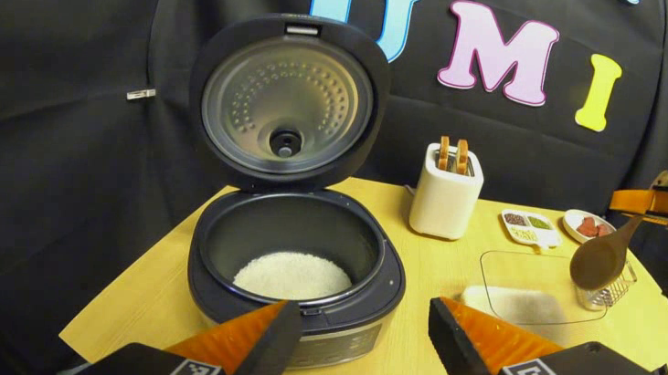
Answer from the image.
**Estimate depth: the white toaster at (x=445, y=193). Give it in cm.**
53.6 cm

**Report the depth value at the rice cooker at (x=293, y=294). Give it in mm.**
357 mm

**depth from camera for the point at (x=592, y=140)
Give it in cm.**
67.4 cm

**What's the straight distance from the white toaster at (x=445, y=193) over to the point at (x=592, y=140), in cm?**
67.5 cm

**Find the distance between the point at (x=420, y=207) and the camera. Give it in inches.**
22.9 in

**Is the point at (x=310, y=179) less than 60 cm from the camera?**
Yes

